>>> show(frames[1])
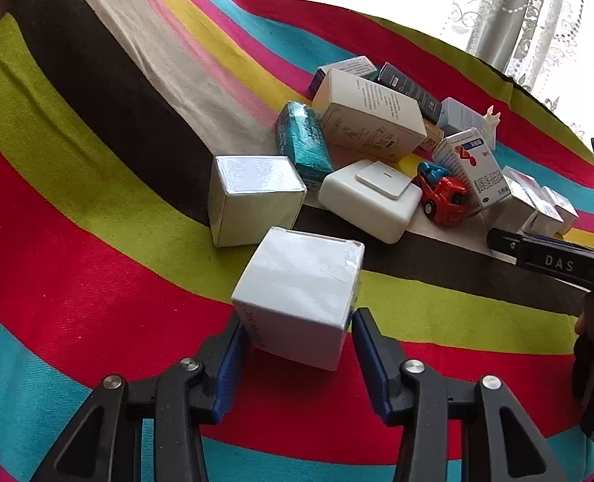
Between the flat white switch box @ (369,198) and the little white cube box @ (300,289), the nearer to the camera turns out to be the little white cube box.
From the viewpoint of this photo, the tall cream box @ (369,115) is 19.3 centimetres away.
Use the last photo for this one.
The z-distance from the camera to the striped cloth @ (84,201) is 10.6 centimetres.
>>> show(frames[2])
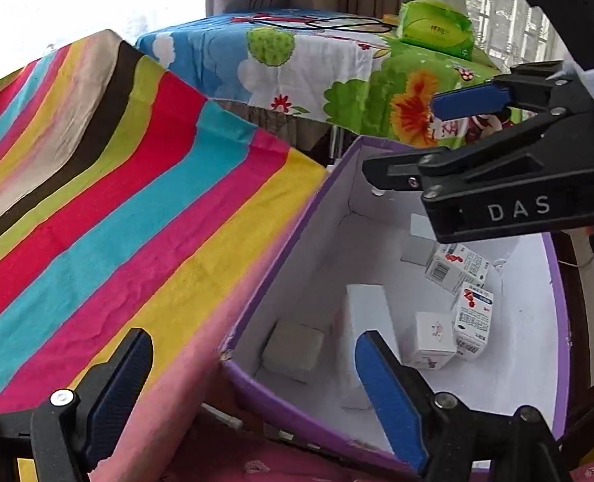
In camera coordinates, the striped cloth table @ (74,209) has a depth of 26.5 centimetres.
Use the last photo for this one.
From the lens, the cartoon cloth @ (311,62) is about 42.7 centimetres away.
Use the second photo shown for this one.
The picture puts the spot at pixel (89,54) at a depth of 32.0 centimetres.
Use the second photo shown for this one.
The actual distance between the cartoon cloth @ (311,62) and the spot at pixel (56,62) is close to 39.3 centimetres.
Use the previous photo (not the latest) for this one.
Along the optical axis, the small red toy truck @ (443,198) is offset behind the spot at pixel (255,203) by 5.7 centimetres.
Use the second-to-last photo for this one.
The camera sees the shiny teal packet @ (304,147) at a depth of 17.3 centimetres.
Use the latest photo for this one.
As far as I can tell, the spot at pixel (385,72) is 39.6 centimetres from the camera.
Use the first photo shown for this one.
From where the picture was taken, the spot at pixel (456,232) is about 20.1 centimetres away.
